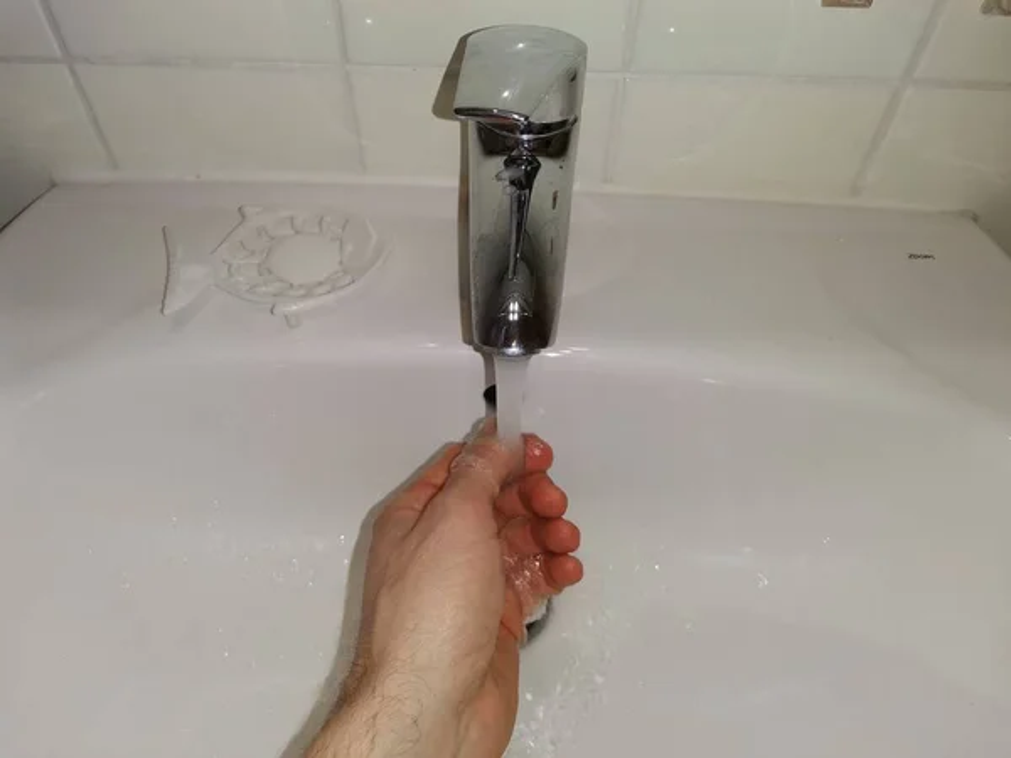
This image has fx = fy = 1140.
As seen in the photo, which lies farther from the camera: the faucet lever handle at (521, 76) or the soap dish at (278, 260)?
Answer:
the soap dish
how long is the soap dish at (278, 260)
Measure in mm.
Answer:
119 millimeters
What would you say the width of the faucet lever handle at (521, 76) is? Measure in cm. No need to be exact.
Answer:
4 centimeters
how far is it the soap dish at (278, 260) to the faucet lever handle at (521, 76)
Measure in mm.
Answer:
201 millimeters
